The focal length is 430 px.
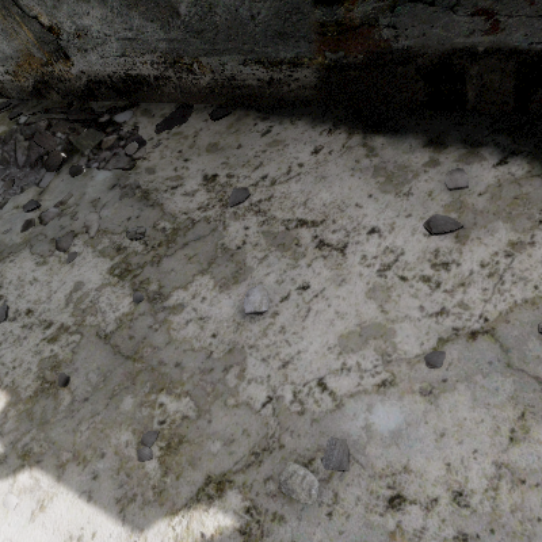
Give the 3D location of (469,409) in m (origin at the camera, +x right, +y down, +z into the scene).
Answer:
(0.92, 0.66, 2.10)

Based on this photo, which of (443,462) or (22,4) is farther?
(22,4)

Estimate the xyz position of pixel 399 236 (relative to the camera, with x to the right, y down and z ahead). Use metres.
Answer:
(0.76, -0.20, 2.77)

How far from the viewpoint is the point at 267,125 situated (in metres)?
3.72

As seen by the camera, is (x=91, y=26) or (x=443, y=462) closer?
(x=443, y=462)

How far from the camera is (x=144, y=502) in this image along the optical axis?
2.15 m

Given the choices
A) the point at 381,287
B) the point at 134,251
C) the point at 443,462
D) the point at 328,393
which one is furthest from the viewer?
the point at 134,251

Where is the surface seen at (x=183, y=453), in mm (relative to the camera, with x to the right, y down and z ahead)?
(-483, 1000, 2257)

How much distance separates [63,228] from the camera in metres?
3.63

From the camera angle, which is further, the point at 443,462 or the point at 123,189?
the point at 123,189

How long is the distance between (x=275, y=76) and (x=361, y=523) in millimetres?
3180

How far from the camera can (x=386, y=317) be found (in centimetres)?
247

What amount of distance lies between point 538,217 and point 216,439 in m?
2.18

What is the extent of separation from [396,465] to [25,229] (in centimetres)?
354

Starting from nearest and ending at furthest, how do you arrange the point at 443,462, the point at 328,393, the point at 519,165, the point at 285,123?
the point at 443,462, the point at 328,393, the point at 519,165, the point at 285,123

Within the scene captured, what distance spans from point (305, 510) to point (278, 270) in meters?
1.42

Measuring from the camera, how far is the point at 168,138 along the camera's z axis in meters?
3.98

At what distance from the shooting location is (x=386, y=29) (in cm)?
300

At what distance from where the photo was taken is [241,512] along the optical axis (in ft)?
6.64

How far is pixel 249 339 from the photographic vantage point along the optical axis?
2.58 metres

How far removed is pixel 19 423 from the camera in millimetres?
2599

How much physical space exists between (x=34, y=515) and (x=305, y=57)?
3521mm

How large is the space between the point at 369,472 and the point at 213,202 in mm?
2177
